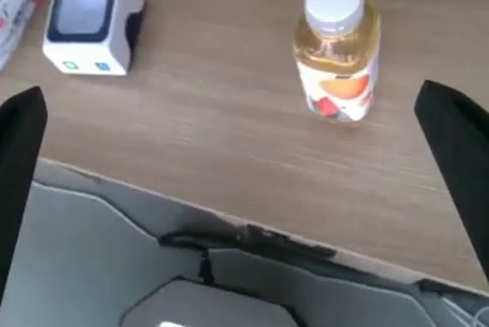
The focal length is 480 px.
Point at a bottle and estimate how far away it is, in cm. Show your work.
Position in the image: (335, 47)
Edges: (295, 45), (377, 50)
Apparent size = √((377 - 295)² + (50 - 45)²) = 82 px
Actual size ≈ 6.1 cm
Distance from the camera = focal length × actual size / apparent size = 480 × 6.1 / 82 = 35.7 cm
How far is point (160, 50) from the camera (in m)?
0.573
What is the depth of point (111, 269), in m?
1.254
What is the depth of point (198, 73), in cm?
54.6
